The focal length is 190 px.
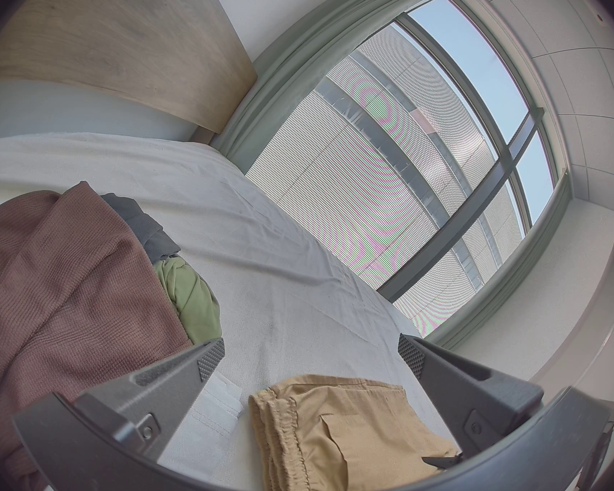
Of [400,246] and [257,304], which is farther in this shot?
[400,246]

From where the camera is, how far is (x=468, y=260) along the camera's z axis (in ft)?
4.226

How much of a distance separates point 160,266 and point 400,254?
1.460 metres

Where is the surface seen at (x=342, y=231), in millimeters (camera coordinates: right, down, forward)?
(241, -97, 1237)

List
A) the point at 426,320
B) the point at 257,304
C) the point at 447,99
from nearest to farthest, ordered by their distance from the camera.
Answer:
the point at 257,304
the point at 447,99
the point at 426,320

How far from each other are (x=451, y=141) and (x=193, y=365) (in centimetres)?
169.1

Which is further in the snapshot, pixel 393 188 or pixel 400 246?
pixel 400 246

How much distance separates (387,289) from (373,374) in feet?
3.540

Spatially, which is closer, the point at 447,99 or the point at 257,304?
the point at 257,304

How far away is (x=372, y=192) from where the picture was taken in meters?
1.154

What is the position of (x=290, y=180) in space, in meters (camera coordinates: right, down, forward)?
(-0.098, -0.396, 1.101)

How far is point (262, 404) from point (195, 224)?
0.347 meters

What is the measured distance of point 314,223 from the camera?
120.5 cm

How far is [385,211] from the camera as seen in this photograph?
1.206 m

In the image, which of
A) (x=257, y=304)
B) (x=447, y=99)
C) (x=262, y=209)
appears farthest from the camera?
(x=447, y=99)

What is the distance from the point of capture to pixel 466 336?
54.53 inches

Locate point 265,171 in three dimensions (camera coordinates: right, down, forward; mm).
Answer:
(-253, -449, 1068)

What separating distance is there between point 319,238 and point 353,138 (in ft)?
2.208

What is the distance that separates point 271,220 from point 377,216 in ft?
2.543

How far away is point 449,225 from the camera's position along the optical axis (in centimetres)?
123.5

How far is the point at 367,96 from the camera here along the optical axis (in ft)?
3.115

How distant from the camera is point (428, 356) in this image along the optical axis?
0.208ft

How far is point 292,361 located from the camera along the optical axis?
28.1cm
